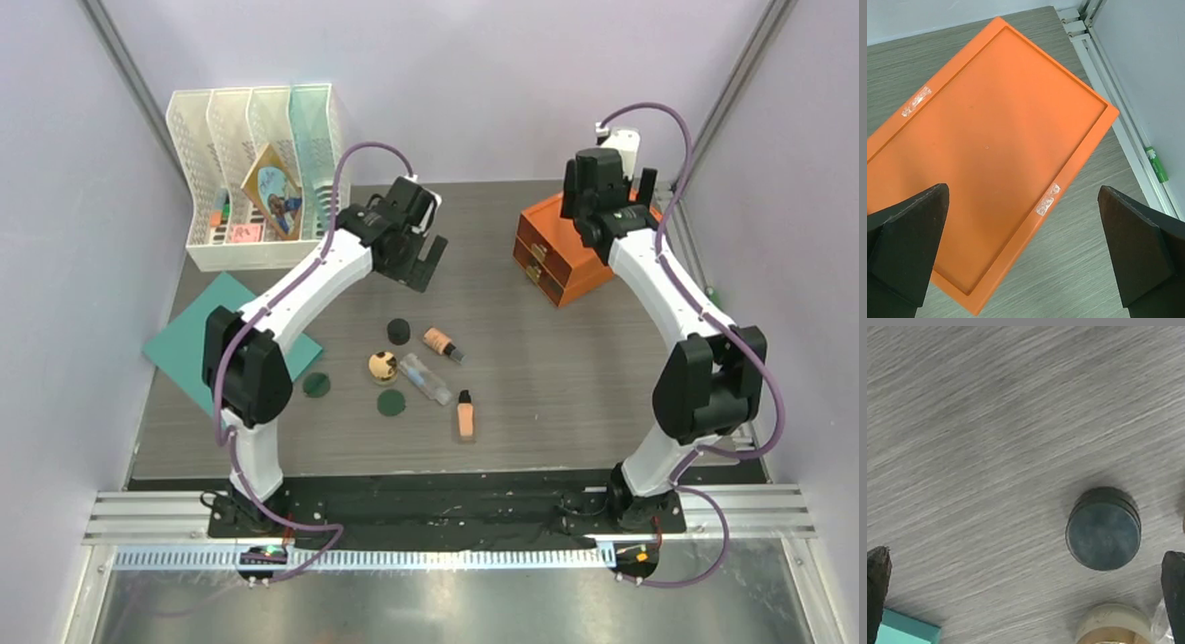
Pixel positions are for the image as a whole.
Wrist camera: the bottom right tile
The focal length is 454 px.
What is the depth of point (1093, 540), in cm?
27.2
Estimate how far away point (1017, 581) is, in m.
0.328
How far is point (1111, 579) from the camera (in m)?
0.314
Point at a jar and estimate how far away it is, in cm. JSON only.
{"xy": [1103, 528], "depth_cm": 26.9}
